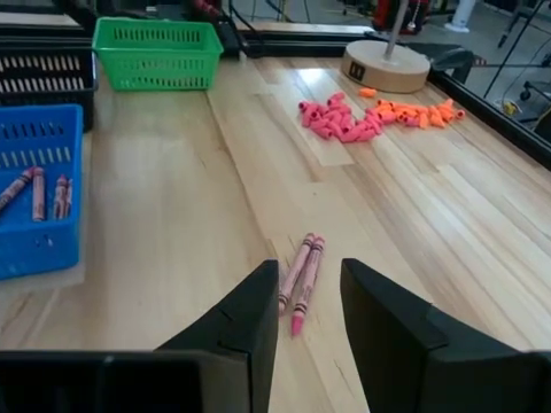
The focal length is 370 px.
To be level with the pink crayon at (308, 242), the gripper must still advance 186 mm.
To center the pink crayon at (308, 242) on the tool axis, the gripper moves 13 mm right and 80 mm down.
